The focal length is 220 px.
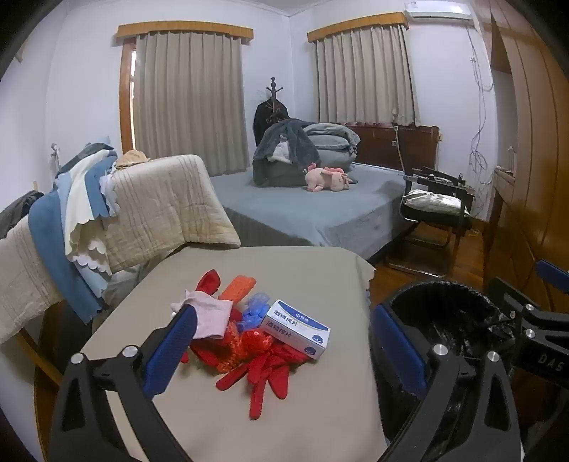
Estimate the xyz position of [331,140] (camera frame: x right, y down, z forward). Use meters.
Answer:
(0.348, -0.760, 1.477)

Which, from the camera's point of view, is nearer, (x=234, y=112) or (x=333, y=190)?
(x=333, y=190)

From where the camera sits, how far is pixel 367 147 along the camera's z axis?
2.399 metres

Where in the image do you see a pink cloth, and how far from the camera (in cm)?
[210, 312], 30.3 cm

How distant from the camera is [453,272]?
3.975 feet

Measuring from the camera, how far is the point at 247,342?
27.1cm

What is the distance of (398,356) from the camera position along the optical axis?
0.243 feet

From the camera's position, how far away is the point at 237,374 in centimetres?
27.9

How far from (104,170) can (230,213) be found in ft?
2.808

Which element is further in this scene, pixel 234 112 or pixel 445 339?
pixel 234 112

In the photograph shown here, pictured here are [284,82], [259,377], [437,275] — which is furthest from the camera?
[284,82]

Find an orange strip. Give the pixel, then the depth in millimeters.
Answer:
(237, 286), 384 millimeters

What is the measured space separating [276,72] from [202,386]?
359.7cm

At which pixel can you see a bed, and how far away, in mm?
[312, 205], 1097 mm

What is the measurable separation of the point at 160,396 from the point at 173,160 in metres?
0.591

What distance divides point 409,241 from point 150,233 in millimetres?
1781

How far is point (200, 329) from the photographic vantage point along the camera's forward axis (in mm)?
277

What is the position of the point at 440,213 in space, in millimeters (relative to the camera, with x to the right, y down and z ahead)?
(896, -168, 1021)

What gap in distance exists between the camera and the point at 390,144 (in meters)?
2.165

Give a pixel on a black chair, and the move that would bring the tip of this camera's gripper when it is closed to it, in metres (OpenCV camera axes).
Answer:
[430,216], offset (0.851, -0.188, 0.938)

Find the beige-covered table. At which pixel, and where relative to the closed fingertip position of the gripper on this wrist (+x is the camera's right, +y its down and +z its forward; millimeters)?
(213, 408), offset (-102, 204, 103)

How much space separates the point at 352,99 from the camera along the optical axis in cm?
226.5
